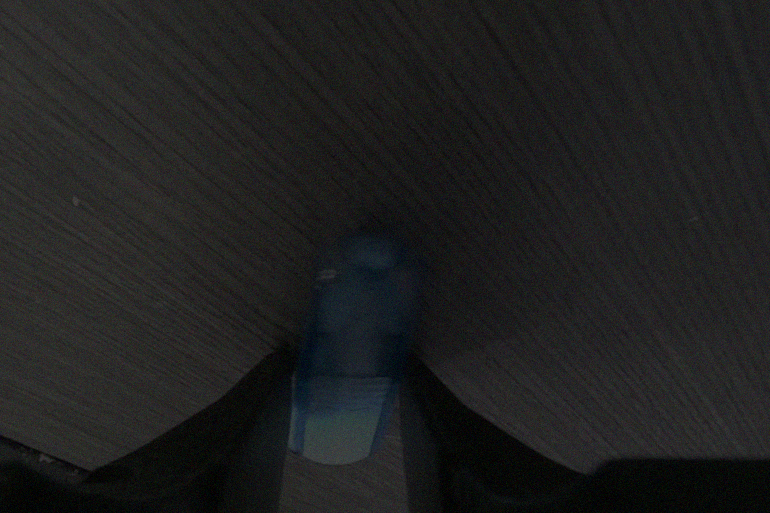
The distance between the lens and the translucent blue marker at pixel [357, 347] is 12.7 centimeters.
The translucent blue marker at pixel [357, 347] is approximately 2.5 centimeters in width.
